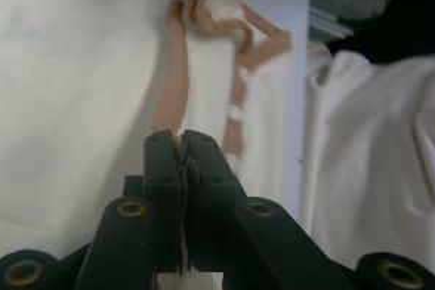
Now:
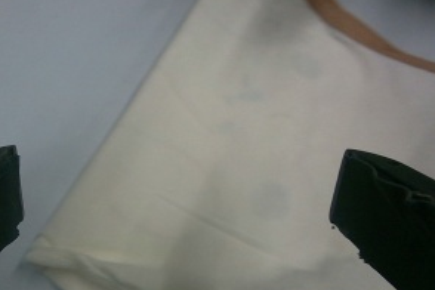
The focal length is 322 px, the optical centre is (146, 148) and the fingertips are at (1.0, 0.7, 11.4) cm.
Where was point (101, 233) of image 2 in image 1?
out of view
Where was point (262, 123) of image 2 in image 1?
[33, 64]
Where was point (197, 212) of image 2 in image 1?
out of view
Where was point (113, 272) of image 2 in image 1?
out of view
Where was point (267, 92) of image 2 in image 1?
[44, 25]
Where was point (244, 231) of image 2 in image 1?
out of view
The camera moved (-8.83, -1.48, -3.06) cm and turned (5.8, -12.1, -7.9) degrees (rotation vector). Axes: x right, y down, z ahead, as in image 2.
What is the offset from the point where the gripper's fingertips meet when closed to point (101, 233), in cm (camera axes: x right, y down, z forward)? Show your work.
Match in image 1: out of view, so can't triangulate
Depth ≈ 16.2 cm
Right of the camera = (x - centre x) · depth / focal length = (101 - 146) · 16.2 / 322 = -2.3 cm
Down from the camera = (y - centre y) · depth / focal length = (233 - 148) · 16.2 / 322 = 4.3 cm
Offset = (right, down, depth) - fingertips = (-2.3, 4.3, 16.2) - (1.0, 0.7, 11.4) = (-3.3, 3.6, 4.8) cm
Is that point where the fingertips would close? no
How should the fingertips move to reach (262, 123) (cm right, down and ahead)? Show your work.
Match in image 1: (33, 64)
Lens distortion: small
Without the rotation = (33, 64) rotated by (-5.8, 12.1, 7.9) degrees = (116, 92)
Parallax in x = 116 - 262 = -146 px
Pixels from centre = 116 - 146 = -30 px
Depth = (focal length · move right - pixels from centre · move ahead) / parallax = (322 · (-8.83) - (-30) · (-3.06)) / (-146) = (-2843.26 - 91.8) / (-146) = -2935.06 / (-146) = 20.1 cm
Right of the camera = (x - centre x) · depth / focal length = (262 - 146) · 20.1 / 322 = 7.2 cm
Down from the camera = (y - centre y) · depth / focal length = (123 - 148) · 20.1 / 322 = -1.6 cm
Offset = (right, down, depth) - fingertips = (7.2, -1.6, 20.1) - (1.0, 0.7, 11.4) = (6.2, -2.3, 8.7) cm
Is that point where the fingertips would close? no
